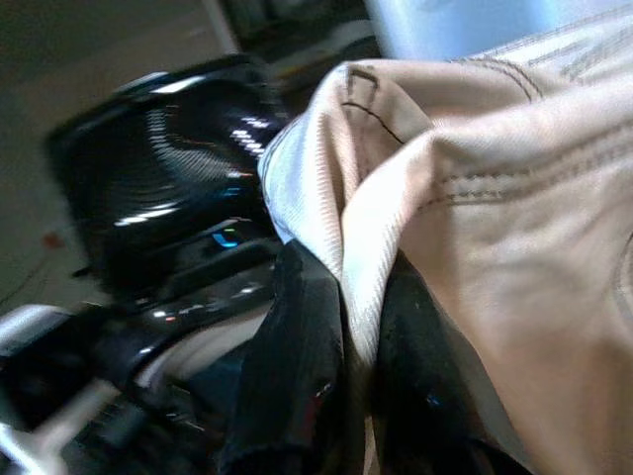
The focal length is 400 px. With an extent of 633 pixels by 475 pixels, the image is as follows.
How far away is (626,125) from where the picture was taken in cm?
9.2

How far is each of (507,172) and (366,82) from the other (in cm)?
3.8

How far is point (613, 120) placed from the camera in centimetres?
9.1

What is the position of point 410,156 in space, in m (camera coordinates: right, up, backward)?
(0.020, 0.016, -0.083)

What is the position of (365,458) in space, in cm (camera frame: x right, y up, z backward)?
(0.9, -3.8, -6.8)

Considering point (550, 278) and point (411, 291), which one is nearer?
point (411, 291)

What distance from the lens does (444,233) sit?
93mm

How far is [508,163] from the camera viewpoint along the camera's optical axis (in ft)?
0.293

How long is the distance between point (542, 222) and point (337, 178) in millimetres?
52

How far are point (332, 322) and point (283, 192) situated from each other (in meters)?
0.035

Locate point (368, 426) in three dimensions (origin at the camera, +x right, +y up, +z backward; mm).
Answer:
(9, -34, -69)

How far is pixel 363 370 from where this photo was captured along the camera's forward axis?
0.224 ft

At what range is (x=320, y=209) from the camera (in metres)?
0.080

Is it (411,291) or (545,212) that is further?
(545,212)

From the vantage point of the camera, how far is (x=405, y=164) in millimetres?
82

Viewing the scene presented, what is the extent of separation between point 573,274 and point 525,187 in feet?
0.091

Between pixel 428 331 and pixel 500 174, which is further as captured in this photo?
pixel 500 174

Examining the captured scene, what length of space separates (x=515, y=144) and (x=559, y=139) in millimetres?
11

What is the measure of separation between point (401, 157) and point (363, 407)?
0.160 feet

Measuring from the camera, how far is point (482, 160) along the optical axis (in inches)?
3.45

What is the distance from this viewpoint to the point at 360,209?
0.264 ft
